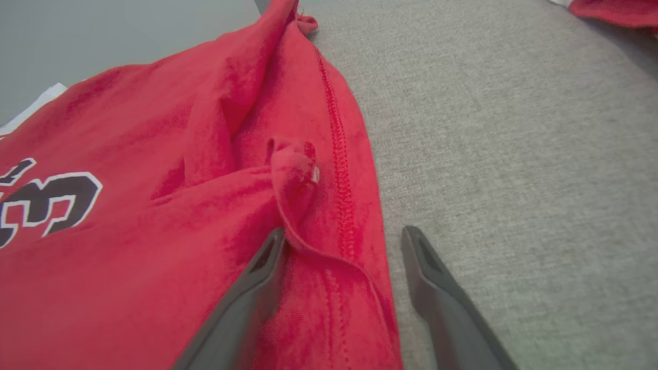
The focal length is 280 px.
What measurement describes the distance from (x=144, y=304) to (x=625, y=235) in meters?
0.15

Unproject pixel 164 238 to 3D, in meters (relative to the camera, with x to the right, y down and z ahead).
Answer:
(-0.065, 0.021, 0.110)

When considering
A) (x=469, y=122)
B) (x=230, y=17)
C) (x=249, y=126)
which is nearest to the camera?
(x=469, y=122)

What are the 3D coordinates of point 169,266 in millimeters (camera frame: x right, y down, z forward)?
(-57, 29, 98)

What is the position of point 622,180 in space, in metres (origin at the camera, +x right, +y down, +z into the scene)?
(0.098, -0.002, 0.085)

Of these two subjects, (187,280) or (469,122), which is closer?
(187,280)

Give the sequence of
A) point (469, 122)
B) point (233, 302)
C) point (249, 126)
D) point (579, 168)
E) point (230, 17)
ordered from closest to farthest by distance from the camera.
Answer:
point (233, 302), point (579, 168), point (469, 122), point (249, 126), point (230, 17)

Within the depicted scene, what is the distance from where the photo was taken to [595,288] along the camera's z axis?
0.230 feet

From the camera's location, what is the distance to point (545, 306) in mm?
71

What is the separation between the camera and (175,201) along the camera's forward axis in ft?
0.38

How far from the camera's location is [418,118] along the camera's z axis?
12.6 centimetres

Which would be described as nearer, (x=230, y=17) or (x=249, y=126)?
(x=249, y=126)

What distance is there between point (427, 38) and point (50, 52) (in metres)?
0.81

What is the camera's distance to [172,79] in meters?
0.20

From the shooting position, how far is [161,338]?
0.279 ft

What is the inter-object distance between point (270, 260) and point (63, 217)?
0.14 meters

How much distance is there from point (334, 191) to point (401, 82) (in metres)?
0.07

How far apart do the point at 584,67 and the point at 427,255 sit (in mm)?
117

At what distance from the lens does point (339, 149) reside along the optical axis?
0.399 ft

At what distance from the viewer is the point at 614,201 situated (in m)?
0.08

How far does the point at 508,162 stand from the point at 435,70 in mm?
68

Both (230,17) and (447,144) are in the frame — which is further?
(230,17)

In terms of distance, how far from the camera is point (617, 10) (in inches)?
4.78
